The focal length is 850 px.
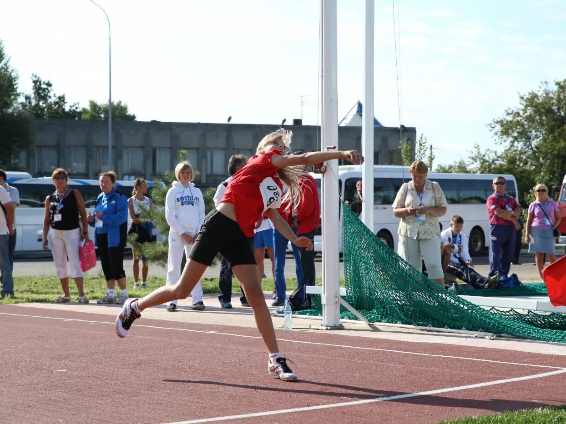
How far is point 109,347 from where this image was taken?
26.0 feet

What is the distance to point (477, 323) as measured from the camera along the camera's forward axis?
8803 millimetres

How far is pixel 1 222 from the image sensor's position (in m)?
13.0

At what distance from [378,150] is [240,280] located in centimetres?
5348

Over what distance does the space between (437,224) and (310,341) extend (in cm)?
299

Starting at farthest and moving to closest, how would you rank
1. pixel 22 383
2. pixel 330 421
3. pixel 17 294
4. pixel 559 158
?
pixel 559 158, pixel 17 294, pixel 22 383, pixel 330 421

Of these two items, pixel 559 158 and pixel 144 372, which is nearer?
pixel 144 372

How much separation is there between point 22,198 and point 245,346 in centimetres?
2547

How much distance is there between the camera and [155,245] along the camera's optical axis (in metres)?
15.5

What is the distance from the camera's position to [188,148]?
187 ft

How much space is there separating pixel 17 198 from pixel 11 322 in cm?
466

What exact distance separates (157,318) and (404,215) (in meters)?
3.33

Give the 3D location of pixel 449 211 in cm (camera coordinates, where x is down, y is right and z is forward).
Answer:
(-2, 602, 3067)

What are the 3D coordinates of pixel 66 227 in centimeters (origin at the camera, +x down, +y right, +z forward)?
(24, -321, 1262)

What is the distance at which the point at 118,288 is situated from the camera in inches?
604

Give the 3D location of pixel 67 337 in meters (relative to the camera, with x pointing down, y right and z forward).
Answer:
(1.27, -2.18, 8.64)

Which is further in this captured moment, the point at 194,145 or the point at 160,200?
the point at 194,145

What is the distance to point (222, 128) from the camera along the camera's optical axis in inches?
2241

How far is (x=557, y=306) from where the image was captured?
25.7 ft

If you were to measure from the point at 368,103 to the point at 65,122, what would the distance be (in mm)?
45761

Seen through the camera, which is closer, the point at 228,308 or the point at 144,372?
the point at 144,372

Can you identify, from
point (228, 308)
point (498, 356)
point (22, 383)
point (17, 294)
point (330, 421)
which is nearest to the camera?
point (330, 421)

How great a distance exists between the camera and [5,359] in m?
7.19
